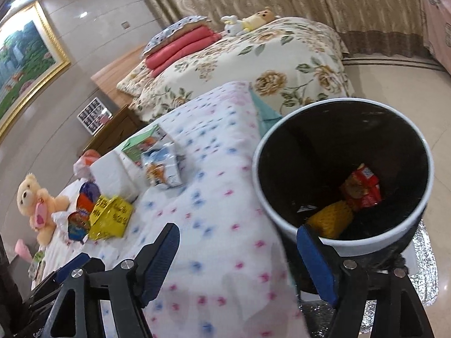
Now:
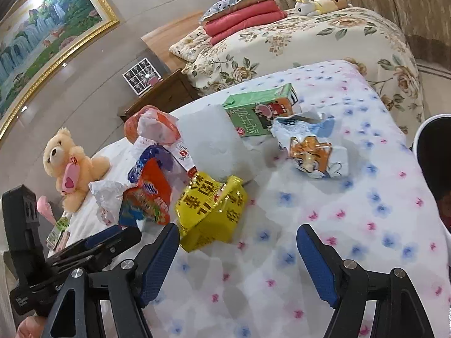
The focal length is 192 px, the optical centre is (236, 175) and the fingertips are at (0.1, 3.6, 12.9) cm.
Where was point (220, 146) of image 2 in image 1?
[114, 177]
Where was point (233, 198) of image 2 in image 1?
[118, 208]
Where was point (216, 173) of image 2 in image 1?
[111, 194]
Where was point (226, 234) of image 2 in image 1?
[119, 232]
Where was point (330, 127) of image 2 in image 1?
[166, 153]
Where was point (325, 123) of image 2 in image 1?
[162, 150]
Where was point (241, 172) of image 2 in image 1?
[125, 192]
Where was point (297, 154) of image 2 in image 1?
[147, 175]
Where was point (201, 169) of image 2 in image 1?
[103, 193]
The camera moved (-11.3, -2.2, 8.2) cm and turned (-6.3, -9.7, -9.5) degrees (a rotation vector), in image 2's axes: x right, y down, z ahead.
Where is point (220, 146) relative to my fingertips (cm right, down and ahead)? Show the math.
In image 1: (114, 177)
Lens distortion: too large to triangulate
Depth by eye ≈ 16.6 cm
Right of the camera = (x - centre x) * depth / focal length = (220 - 236) * 16.6 / 192 = -1.4 cm
Down from the camera = (y - centre y) * depth / focal length = (146 - 175) * 16.6 / 192 = -2.5 cm
From the fingertips = (right, down, depth) - fingertips = (-1.4, -2.5, 16.6) - (0.1, 3.6, 12.9) = (-1.5, -6.1, 3.7) cm
Would closing now pinch that exact spot? no
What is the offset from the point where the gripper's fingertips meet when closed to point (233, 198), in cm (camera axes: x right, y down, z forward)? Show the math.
In image 1: (118, 208)
Lens distortion: too large to triangulate
Depth by eye ≈ 14.6 cm
Right of the camera = (x - centre x) * depth / focal length = (233 - 236) * 14.6 / 192 = -0.2 cm
Down from the camera = (y - centre y) * depth / focal length = (198 - 175) * 14.6 / 192 = 1.7 cm
From the fingertips = (right, down, depth) - fingertips = (-0.2, 1.7, 14.6) - (0.1, 3.6, 12.9) = (-0.3, -1.9, 1.7) cm
Would closing now pinch that exact spot? no
